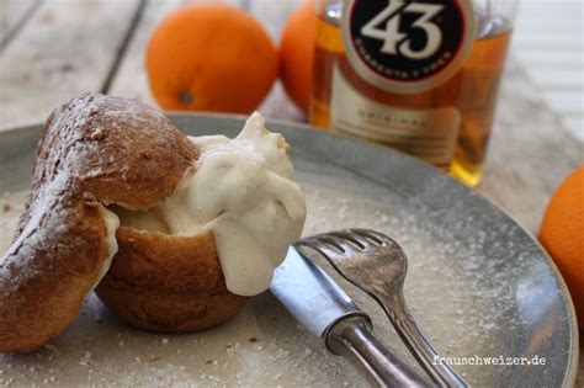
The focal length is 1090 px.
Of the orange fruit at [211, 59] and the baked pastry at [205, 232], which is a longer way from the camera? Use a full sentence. Of the two, the orange fruit at [211, 59] and the baked pastry at [205, 232], the farther is the orange fruit.
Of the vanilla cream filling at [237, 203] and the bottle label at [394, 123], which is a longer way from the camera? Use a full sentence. Of the two, the vanilla cream filling at [237, 203] and the bottle label at [394, 123], the farther is the bottle label.
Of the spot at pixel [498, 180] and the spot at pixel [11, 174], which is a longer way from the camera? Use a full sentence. Of the two, the spot at pixel [498, 180] and the spot at pixel [11, 174], the farther is the spot at pixel [498, 180].
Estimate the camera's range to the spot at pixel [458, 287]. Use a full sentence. In camera coordinates, the spot at pixel [458, 287] has a depth of 431 mm.
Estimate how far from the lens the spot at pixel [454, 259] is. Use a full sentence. The picture puts the spot at pixel [454, 259] at a depth of 449 mm.
